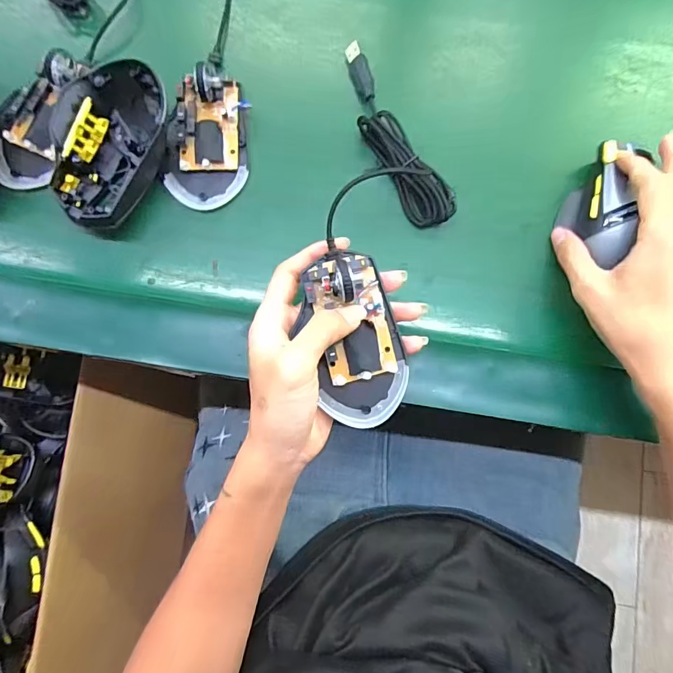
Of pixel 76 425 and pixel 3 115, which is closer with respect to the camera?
pixel 3 115

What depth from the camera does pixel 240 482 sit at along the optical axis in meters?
0.268

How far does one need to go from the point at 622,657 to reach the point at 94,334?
50.13 inches

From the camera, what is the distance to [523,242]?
354 millimetres

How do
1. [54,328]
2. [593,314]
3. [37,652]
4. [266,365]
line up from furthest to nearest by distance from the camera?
[37,652]
[54,328]
[593,314]
[266,365]

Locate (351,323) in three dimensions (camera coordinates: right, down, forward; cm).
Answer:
(0.9, -0.8, 26.4)

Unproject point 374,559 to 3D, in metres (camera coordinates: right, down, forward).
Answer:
(0.028, 0.163, 0.318)

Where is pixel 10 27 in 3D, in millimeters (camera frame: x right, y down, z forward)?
(-289, -274, 387)

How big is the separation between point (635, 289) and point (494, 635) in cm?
24.3

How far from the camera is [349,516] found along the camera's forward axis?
338mm

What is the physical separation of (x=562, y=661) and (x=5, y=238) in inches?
20.71

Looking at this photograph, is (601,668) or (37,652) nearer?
(601,668)

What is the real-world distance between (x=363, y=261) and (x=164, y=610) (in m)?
0.260

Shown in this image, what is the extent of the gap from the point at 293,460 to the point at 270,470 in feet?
0.056

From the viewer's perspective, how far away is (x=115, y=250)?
33.2 centimetres

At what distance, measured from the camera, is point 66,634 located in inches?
17.25

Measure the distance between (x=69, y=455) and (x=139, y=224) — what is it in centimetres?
25.9

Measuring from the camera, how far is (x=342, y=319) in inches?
10.24

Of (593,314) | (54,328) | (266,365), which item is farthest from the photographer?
(54,328)

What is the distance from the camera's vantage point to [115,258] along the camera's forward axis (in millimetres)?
331

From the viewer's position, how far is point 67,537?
0.437 metres

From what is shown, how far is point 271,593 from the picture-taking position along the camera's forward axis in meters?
0.324
